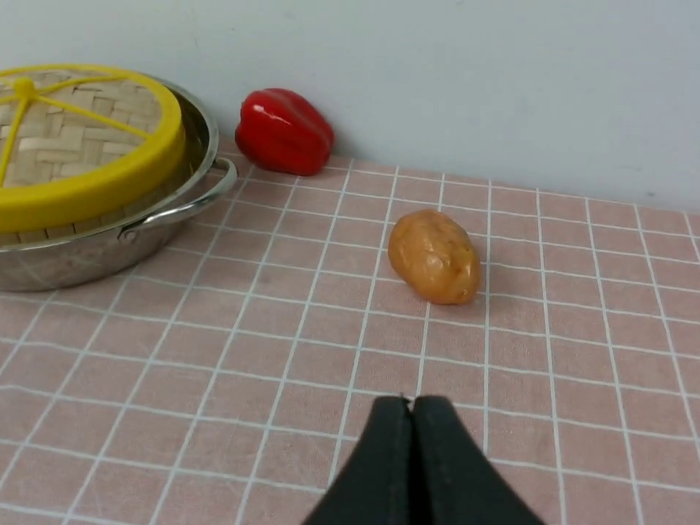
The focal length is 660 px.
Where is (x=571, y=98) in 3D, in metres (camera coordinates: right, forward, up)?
(0.207, 0.614, 0.154)

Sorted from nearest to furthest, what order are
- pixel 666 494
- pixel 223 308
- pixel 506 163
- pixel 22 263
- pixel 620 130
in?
pixel 666 494, pixel 22 263, pixel 223 308, pixel 620 130, pixel 506 163

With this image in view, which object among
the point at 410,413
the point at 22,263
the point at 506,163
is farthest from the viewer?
the point at 506,163

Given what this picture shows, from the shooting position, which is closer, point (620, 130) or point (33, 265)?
point (33, 265)

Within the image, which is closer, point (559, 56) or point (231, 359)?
point (231, 359)

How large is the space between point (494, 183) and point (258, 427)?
1.199ft

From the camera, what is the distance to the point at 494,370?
0.482 m

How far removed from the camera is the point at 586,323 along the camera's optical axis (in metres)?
0.523

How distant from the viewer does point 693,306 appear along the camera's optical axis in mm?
541

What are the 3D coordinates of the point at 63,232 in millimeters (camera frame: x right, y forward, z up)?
(-204, 490, 22)

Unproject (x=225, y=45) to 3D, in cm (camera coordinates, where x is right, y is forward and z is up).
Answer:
(-12.1, 66.1, 21.2)

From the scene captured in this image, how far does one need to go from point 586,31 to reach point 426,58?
5.67 inches

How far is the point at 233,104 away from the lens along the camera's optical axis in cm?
70.2

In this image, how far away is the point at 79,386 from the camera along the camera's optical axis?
0.462 meters

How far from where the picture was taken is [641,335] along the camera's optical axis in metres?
0.514

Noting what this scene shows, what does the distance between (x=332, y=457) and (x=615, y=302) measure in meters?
0.277

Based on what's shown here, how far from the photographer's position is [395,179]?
670 mm

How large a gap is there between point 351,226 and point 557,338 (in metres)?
0.212

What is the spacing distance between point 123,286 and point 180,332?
71 mm

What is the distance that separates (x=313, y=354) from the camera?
0.490 metres

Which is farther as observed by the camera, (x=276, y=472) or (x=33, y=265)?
(x=33, y=265)

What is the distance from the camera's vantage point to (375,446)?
95 mm

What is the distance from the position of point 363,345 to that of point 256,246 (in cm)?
14.7
